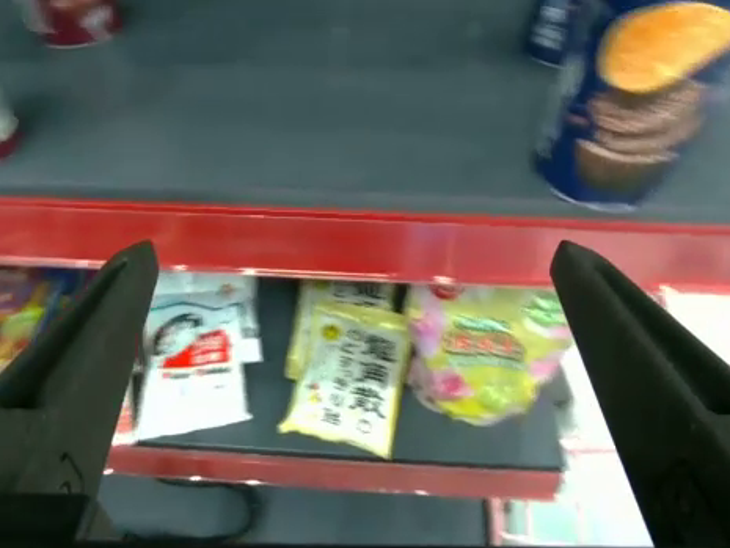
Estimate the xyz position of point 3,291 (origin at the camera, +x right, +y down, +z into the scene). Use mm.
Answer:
(-519, 25, 697)

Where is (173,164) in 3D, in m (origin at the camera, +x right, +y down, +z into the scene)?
(-0.111, -0.064, 0.292)

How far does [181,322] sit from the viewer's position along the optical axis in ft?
2.202

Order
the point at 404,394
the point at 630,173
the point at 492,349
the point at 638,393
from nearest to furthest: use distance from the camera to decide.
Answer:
the point at 638,393 < the point at 630,173 < the point at 492,349 < the point at 404,394

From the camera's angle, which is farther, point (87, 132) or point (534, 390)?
point (534, 390)

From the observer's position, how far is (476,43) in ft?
1.313

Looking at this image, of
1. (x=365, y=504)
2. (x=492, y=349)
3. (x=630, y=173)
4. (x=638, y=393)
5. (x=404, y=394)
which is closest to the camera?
(x=638, y=393)

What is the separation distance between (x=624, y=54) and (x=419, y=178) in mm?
108

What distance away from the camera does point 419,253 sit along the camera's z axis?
0.283 m

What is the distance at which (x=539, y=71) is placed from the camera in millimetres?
377

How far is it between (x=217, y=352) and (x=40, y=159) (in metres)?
0.406

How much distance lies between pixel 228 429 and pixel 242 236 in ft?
1.408

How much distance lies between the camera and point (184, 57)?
37.6cm

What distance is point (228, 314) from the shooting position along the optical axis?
0.681m

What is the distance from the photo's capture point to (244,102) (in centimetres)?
33.9

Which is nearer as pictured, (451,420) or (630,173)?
(630,173)

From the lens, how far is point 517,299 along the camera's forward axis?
55.3 centimetres

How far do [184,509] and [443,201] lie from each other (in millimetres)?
863

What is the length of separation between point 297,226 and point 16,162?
17.5 cm

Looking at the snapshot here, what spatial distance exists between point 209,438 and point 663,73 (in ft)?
1.908

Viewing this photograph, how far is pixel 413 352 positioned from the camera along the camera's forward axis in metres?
0.709

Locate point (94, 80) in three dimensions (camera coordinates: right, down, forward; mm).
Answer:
(-192, -138, 352)

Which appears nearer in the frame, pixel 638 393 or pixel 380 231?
pixel 638 393
